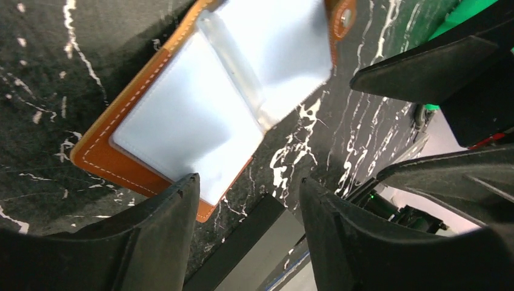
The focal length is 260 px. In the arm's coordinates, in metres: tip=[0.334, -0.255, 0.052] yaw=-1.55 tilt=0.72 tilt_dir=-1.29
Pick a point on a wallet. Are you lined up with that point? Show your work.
Wallet: pixel (245, 59)
Spot straight below the gripper: (224, 157)
Error right in the image ≈ 0.018 m
Error up in the image ≈ 0.059 m
Image right, in the arm's axes = (cos(yaw), sin(yaw)) = (cos(-1.55), sin(-1.55)) = (0.021, -1.000)
Image up, in the arm's axes = (-sin(yaw), cos(yaw)) = (1.000, 0.021)
Move = error right · image right + error up · image up = 0.018 · (0.021, -1.000) + 0.059 · (1.000, 0.021) = (0.059, -0.017) m
New position = tip + move = (0.334, -0.255) + (0.059, -0.017) = (0.393, -0.272) m
Length of the move = √(0.059² + (-0.017)²) = 0.061 m
Lined up (within 0.02 m)? 0.061 ≥ 0.02, so no
